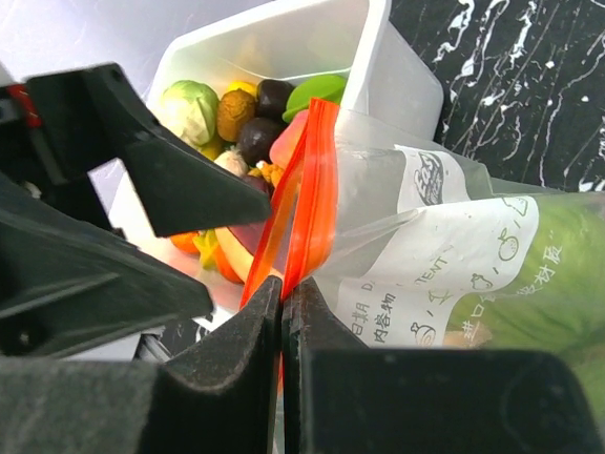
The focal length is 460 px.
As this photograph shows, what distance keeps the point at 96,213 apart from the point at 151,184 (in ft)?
0.109

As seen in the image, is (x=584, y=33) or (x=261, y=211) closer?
(x=261, y=211)

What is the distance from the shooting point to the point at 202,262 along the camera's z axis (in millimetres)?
573

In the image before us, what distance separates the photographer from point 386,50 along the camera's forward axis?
0.363 metres

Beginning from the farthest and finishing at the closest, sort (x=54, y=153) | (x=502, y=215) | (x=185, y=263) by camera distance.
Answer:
(x=185, y=263), (x=54, y=153), (x=502, y=215)

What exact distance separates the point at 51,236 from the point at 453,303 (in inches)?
6.08

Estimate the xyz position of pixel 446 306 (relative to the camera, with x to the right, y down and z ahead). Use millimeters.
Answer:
(60, 33, 188)

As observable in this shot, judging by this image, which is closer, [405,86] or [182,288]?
[182,288]

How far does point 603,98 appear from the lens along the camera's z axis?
13.54 inches

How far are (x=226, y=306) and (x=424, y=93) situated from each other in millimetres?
263

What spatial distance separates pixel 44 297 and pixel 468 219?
162mm

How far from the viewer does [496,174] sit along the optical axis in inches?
15.46

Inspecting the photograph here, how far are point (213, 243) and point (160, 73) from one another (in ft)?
0.867

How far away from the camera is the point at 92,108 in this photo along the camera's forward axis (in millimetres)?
242

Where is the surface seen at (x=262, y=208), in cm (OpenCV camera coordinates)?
(-2.2, -1.0, 24.7)

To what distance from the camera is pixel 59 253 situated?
6.39 inches

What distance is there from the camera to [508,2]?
429mm

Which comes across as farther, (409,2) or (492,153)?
(409,2)

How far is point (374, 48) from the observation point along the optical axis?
335 mm

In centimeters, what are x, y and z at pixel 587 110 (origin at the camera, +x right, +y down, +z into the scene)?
(22.3, -9.1, 35.0)

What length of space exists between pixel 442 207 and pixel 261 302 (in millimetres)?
92

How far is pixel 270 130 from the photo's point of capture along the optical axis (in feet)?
1.851

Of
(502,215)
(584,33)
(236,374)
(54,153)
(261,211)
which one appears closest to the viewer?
(236,374)
